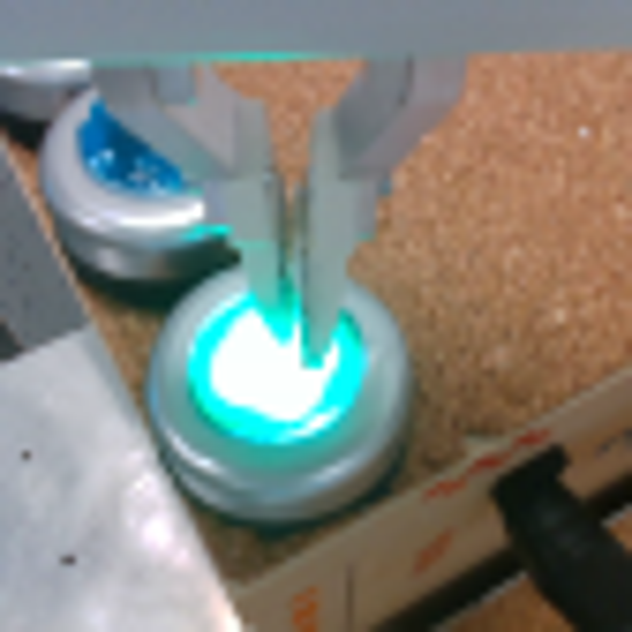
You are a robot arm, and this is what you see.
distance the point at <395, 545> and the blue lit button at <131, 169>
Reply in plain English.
Straight-line distance, the point at <395, 545> to the blue lit button at <131, 169>: 15.3 cm.

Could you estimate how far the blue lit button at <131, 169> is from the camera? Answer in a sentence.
The camera sees the blue lit button at <131, 169> at a depth of 22.7 cm.

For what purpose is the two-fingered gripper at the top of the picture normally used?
Grasping and manipulating objects

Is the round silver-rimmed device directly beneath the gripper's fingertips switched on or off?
It is switched on.

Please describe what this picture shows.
A two-fingered gripper reaches down to a round, silver-rimmed device glowing bright blue-green on a speckled brown surface, with a similar blue-centred device behind it and a metallic plate at the left.

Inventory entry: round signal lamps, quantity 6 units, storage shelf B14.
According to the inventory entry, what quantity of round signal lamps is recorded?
6 units

